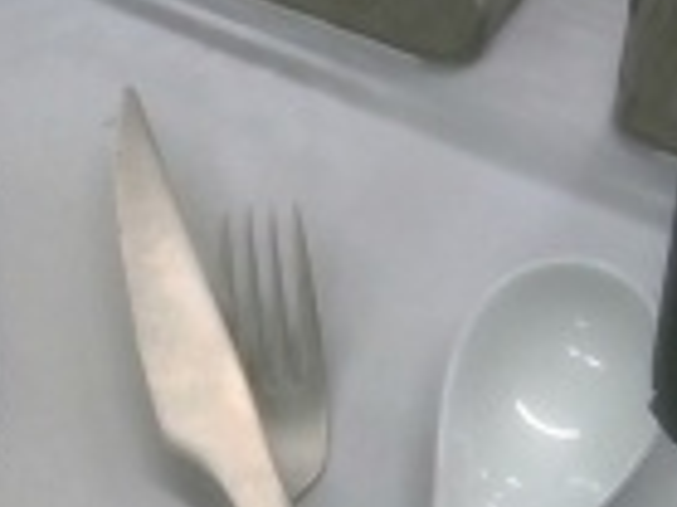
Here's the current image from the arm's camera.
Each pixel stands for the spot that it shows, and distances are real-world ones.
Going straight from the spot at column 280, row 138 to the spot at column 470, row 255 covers 6.1 centimeters.
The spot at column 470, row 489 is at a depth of 20.9 centimeters.
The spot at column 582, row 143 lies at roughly 27.5 centimeters from the camera.
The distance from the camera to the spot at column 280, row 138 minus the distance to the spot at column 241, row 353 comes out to 5.0 centimeters.
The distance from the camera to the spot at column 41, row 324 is 25.1 centimeters.
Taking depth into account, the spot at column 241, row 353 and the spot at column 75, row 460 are 4.3 centimeters apart.
